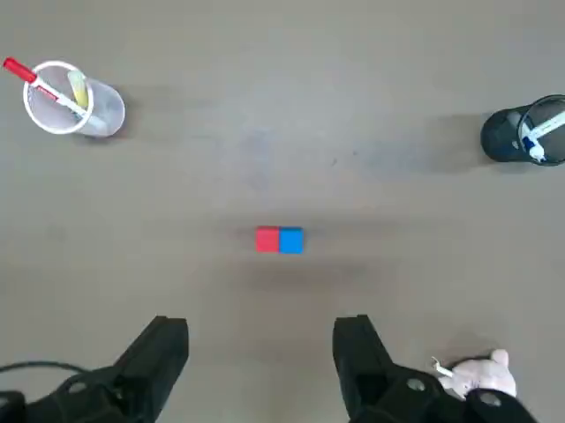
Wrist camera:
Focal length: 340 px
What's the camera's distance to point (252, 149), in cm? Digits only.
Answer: 53.3
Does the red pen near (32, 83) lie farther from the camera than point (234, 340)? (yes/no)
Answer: no
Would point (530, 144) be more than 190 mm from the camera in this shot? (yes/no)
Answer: yes
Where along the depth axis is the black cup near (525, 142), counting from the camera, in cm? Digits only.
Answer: 45.6
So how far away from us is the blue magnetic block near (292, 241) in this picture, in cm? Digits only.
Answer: 52.2
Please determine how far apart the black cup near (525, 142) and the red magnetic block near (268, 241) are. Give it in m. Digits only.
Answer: 0.381
